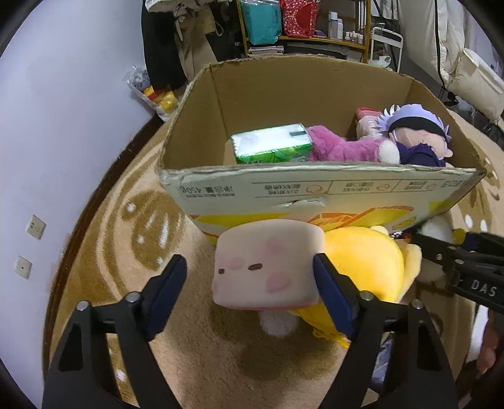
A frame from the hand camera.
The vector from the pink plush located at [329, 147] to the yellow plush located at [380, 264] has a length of nine centimetres.
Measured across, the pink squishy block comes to six centimetres.
